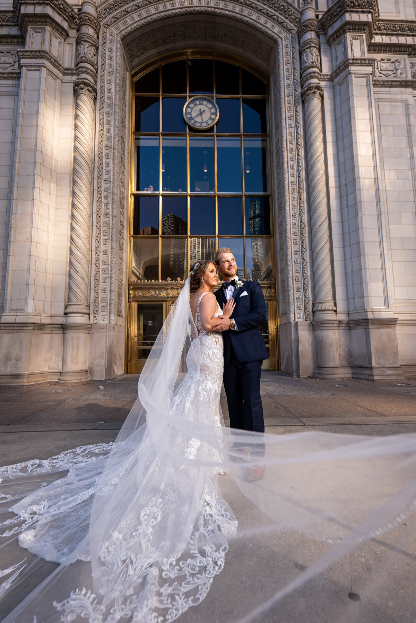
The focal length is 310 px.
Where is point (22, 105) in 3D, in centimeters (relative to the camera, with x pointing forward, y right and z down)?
(886, -538, -596)

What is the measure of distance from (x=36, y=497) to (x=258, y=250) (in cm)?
1033

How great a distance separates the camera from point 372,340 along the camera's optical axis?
827cm

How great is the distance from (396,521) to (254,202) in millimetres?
11195

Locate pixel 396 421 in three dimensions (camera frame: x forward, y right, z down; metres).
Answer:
(4.12, 2.54, 1.48)

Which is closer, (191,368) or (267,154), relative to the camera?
(191,368)

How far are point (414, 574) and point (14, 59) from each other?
46.5ft

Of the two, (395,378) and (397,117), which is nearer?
(395,378)

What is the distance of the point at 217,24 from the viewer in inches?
425

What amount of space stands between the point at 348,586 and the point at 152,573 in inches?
37.8

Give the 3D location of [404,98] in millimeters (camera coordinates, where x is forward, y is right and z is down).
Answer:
(9812, 6295, -6828)

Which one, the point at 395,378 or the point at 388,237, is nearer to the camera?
the point at 395,378

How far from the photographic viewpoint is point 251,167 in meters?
11.8

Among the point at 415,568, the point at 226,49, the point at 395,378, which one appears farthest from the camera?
the point at 226,49

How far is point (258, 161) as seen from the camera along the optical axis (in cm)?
1182

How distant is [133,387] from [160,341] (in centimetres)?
490

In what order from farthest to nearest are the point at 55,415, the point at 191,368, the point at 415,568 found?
the point at 55,415, the point at 191,368, the point at 415,568

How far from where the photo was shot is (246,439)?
2.38 metres

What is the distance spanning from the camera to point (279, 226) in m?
10.5

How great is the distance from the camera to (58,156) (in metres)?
9.23

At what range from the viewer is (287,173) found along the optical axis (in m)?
9.76

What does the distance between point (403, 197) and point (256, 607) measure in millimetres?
11134

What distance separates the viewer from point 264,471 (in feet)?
7.13
